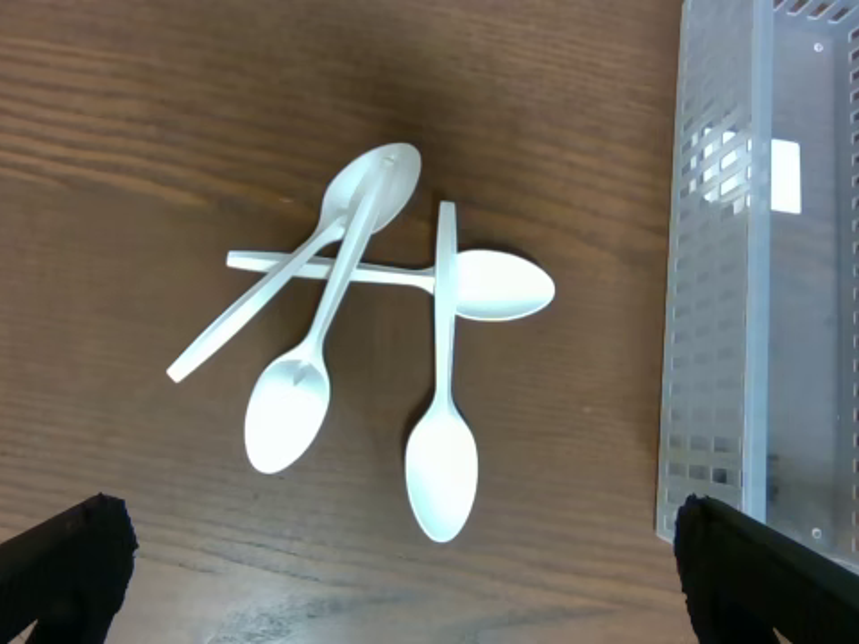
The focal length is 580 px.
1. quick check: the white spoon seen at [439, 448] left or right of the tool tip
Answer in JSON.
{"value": "right"}
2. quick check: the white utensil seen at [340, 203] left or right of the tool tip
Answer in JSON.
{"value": "left"}
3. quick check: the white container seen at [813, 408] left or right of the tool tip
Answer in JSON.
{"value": "right"}
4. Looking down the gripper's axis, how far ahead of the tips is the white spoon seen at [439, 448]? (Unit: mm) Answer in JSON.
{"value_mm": 158}
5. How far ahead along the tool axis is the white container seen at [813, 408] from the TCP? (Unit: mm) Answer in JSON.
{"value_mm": 195}
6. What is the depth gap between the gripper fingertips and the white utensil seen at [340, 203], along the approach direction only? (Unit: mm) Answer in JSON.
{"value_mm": 227}
